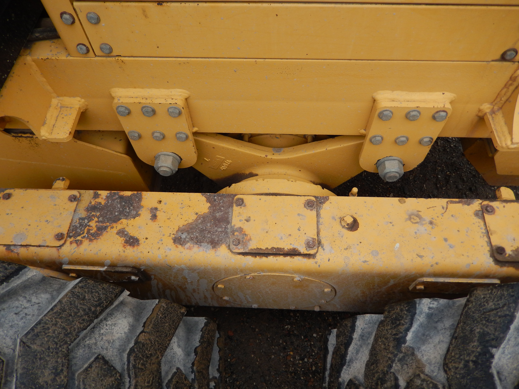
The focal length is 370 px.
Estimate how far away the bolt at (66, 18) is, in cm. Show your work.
Opposite edges: (60, 18), (74, 18)
True size ≈ 2.9 cm
Size in pixels = 74 - 60 = 14 px
Distance = focal length * true size / size in pixels = 370 * 2.9 / 14 = 76.6 cm
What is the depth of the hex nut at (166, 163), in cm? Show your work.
Opposite edges: (154, 160), (181, 160)
True size ≈ 7.6 cm
Size in pixels = 181 - 154 = 27 px
Distance = focal length * true size / size in pixels = 370 * 7.6 / 27 = 104.1 cm
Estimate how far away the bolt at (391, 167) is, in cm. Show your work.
Opposite edges: (375, 164), (403, 164)
True size ≈ 7.8 cm
Size in pixels = 403 - 375 = 28 px
Distance = focal length * true size / size in pixels = 370 * 7.8 / 28 = 103.1 cm
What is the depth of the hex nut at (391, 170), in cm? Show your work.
Opposite edges: (375, 164), (403, 164)
True size ≈ 7.8 cm
Size in pixels = 403 - 375 = 28 px
Distance = focal length * true size / size in pixels = 370 * 7.8 / 28 = 103.1 cm
